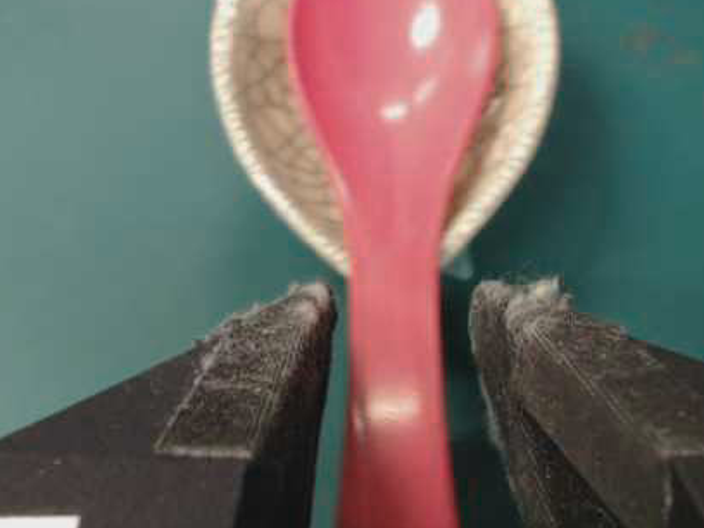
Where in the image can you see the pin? I can't answer that: there isn't a pin in the photo.
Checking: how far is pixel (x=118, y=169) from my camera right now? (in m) 0.217 m from the camera.
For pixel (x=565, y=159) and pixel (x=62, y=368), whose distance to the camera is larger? Pixel (x=565, y=159) is farther.
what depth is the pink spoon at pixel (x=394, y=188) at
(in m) Maybe 0.187 m.
